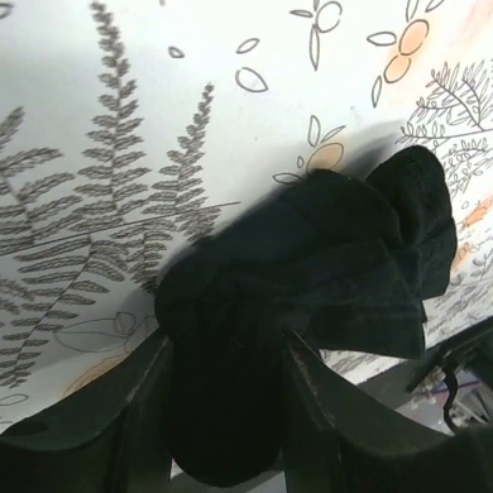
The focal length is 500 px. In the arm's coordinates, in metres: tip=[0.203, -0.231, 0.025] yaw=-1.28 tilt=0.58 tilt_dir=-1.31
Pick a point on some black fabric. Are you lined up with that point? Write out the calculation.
Black fabric: at (334, 263)
Going straight down, the gripper lands at: (202, 304)
Gap right in the image ≈ 0.029 m
Gap up in the image ≈ 0.026 m
Image right, in the arm's axes = (cos(yaw), sin(yaw)) = (cos(-1.28), sin(-1.28)) = (0.287, -0.958)
Image up, in the arm's axes = (-sin(yaw), cos(yaw)) = (0.958, 0.287)
Move = gap right · image right + gap up · image up = 0.029 · (0.287, -0.958) + 0.026 · (0.958, 0.287) = (0.033, -0.020) m
Target = tip + move = (0.203, -0.231) + (0.033, -0.020) = (0.236, -0.251) m
Distance to move = √(0.033² + (-0.020)²) = 0.039 m
Lined up (within 0.02 m)? 0.039 ≥ 0.02, so no
